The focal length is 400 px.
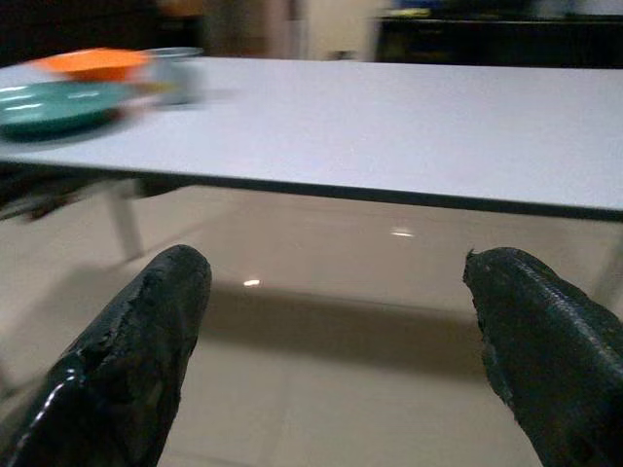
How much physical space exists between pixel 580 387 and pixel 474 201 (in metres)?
0.333

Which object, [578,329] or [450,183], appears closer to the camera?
[578,329]

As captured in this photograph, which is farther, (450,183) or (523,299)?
(450,183)

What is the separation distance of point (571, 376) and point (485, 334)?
2.8cm

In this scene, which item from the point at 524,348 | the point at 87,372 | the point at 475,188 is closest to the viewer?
the point at 87,372

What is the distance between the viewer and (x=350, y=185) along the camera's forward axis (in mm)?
401

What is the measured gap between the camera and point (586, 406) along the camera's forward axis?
61mm

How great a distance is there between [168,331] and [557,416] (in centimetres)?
7.1

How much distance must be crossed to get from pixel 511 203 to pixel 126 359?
15.03 inches

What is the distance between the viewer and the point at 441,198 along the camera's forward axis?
37.9 cm

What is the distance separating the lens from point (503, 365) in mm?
84

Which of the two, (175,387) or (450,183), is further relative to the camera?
(450,183)

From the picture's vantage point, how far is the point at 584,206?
36.5cm

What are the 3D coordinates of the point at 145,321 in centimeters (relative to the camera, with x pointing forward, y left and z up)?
(6.8, 2.9, -1.6)

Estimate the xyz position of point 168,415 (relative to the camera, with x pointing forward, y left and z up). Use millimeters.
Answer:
(75, 27, -36)

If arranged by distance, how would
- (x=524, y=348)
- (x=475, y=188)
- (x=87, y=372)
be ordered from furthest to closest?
1. (x=475, y=188)
2. (x=524, y=348)
3. (x=87, y=372)

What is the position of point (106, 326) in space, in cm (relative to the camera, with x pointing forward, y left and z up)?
(6.4, 3.3, -1.6)

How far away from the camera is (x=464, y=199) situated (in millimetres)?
375

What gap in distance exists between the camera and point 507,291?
8.3cm

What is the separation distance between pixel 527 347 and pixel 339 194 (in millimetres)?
322

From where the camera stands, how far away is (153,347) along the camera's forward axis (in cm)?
6.8

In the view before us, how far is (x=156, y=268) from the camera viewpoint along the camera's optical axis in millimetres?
79
